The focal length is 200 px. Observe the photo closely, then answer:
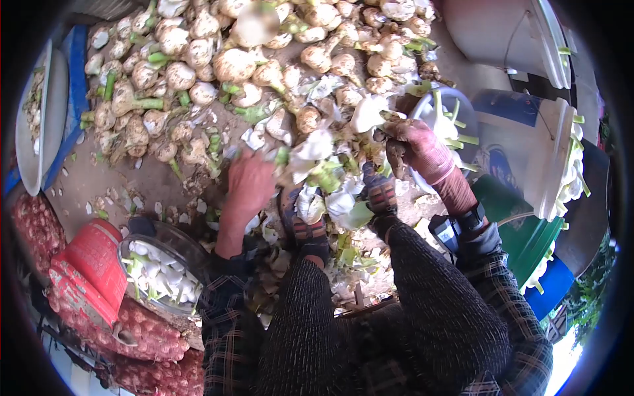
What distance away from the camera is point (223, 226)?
270mm

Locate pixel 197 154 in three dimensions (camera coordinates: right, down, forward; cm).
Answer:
(-20.6, -7.8, 30.8)

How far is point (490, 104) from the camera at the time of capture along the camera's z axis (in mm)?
308

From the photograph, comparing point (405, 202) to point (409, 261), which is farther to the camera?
point (405, 202)

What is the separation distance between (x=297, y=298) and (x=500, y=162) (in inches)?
20.34

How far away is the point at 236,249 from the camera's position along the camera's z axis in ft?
0.88

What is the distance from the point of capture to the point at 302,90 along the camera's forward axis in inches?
12.71

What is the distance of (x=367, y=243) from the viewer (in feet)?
1.80

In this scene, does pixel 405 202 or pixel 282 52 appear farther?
pixel 405 202

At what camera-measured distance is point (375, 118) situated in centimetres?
26.0

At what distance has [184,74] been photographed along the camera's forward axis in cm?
21.7

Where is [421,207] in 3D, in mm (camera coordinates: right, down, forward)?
(305, 24, 524)

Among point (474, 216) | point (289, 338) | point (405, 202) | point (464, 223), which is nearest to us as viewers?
point (289, 338)

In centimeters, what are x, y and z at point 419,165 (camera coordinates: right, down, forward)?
(15.2, -4.8, 26.3)

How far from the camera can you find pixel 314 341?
169 millimetres

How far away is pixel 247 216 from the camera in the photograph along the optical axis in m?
0.28

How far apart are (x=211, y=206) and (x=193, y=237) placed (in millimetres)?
105

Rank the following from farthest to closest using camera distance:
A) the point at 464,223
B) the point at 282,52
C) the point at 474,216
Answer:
the point at 282,52 > the point at 464,223 > the point at 474,216

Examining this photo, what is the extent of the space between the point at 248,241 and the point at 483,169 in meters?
0.62

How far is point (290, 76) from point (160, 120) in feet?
0.79

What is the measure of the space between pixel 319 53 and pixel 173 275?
21.54 inches

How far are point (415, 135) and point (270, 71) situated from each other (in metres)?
0.22
